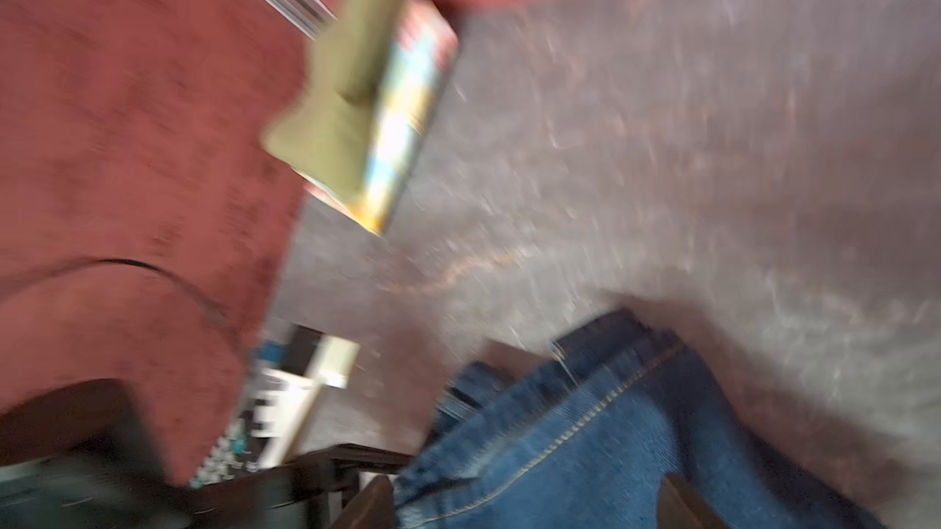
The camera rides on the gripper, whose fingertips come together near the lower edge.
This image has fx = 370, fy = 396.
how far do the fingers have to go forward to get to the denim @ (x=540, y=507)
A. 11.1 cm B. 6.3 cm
B

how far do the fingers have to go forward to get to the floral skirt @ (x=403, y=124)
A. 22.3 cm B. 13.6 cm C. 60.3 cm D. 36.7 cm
D

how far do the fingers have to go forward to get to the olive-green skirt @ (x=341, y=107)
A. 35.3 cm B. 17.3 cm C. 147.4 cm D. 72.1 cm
A

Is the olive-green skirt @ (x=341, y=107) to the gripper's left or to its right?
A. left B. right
A

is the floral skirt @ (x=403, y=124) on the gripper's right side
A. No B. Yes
A

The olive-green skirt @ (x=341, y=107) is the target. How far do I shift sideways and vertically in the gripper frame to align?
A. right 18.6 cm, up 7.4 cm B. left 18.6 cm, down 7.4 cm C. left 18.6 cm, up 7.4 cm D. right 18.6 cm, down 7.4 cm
C

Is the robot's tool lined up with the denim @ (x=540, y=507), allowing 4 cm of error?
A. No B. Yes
A

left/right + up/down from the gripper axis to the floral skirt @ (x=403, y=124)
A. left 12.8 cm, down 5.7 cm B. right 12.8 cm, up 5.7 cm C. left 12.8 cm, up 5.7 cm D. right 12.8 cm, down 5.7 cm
C

